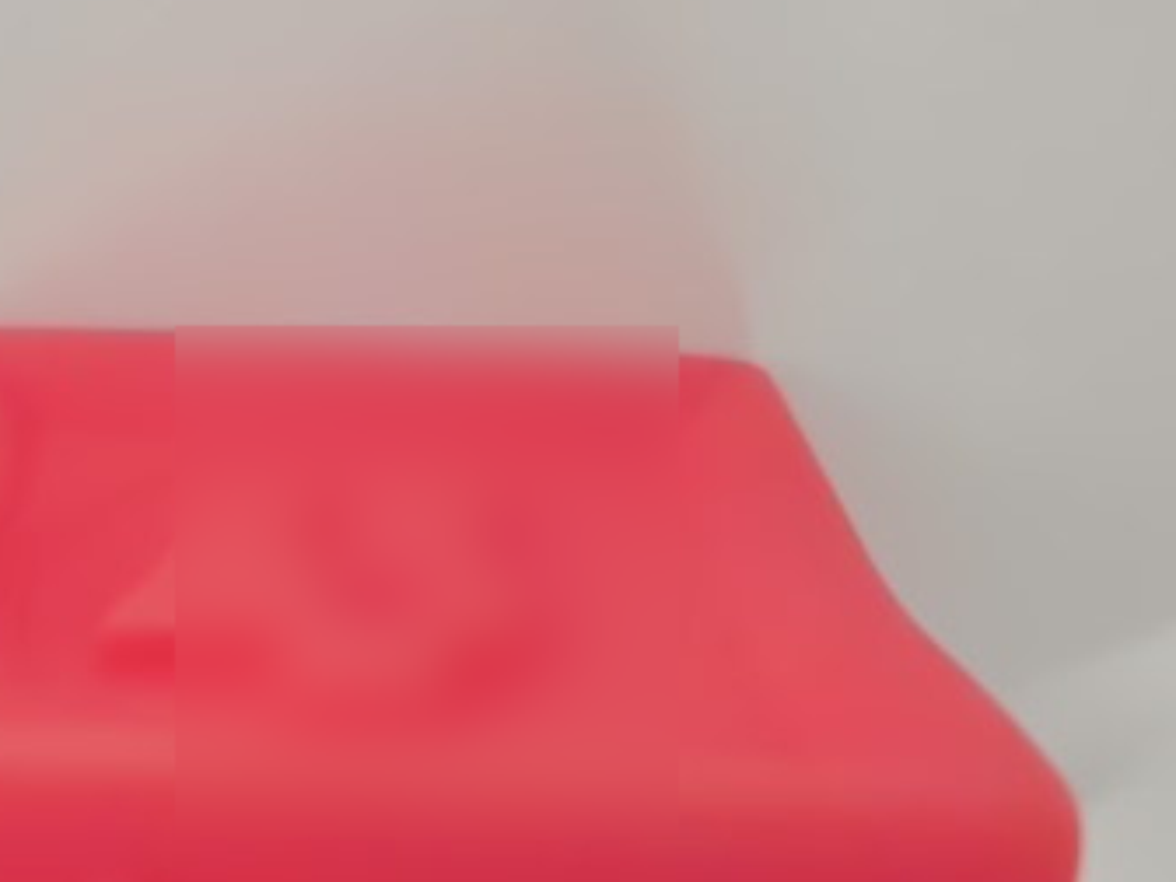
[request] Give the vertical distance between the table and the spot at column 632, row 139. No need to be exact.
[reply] ~0 cm
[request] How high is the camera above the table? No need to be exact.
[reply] ~11 cm
